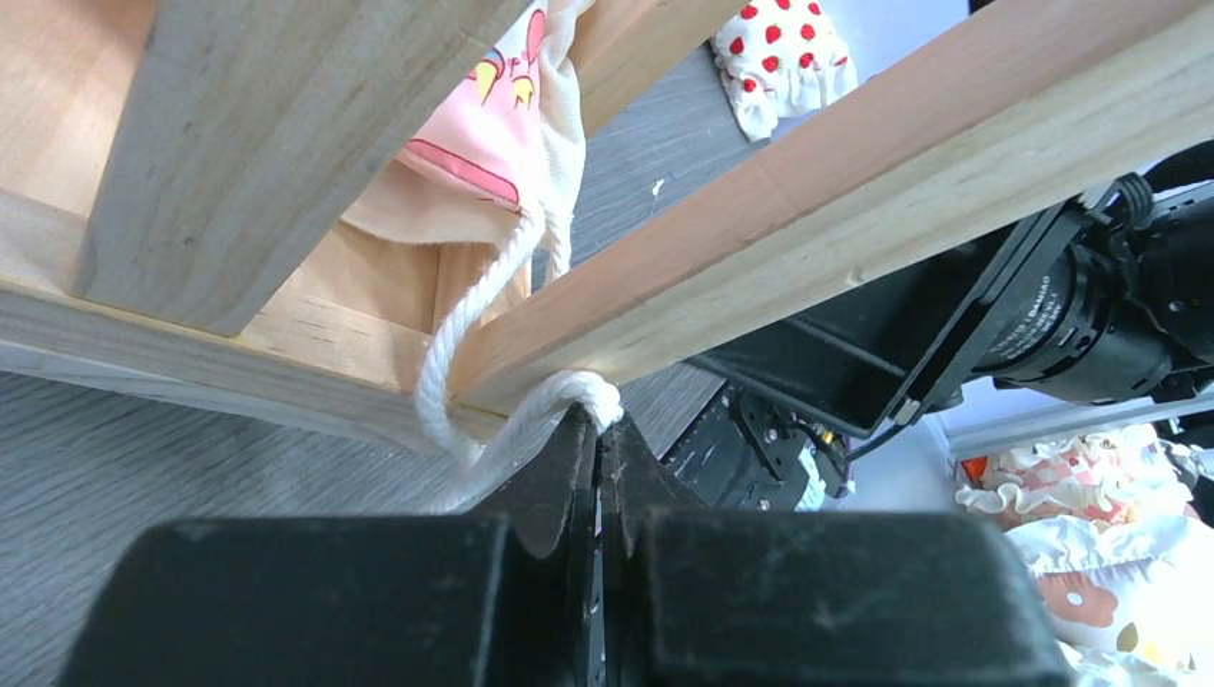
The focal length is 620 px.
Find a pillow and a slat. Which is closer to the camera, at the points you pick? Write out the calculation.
Pillow: at (1123, 583), depth ≈ 55.7 cm
Slat: at (1055, 93), depth ≈ 6.8 cm
Depths: 6.8 < 55.7
Closer: slat
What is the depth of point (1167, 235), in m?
0.20
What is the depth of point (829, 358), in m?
0.18
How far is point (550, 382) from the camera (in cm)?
13.2
